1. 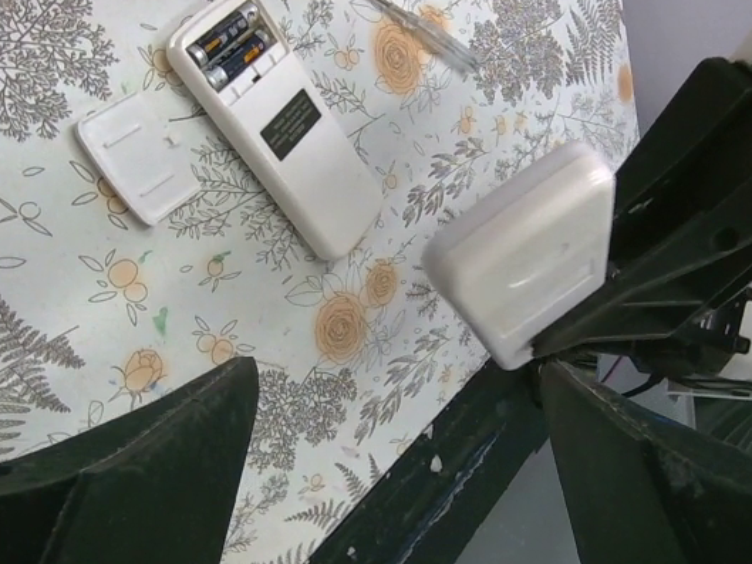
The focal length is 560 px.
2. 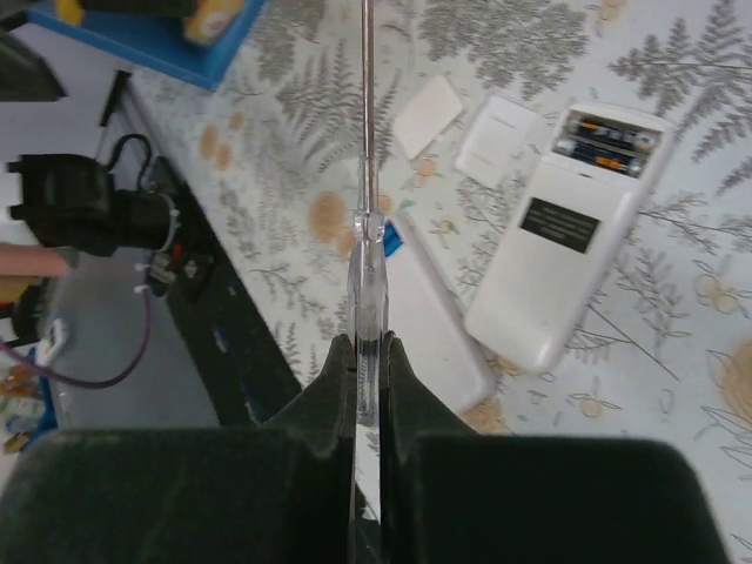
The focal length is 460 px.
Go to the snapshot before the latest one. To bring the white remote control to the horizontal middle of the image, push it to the right.
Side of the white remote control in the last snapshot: right.
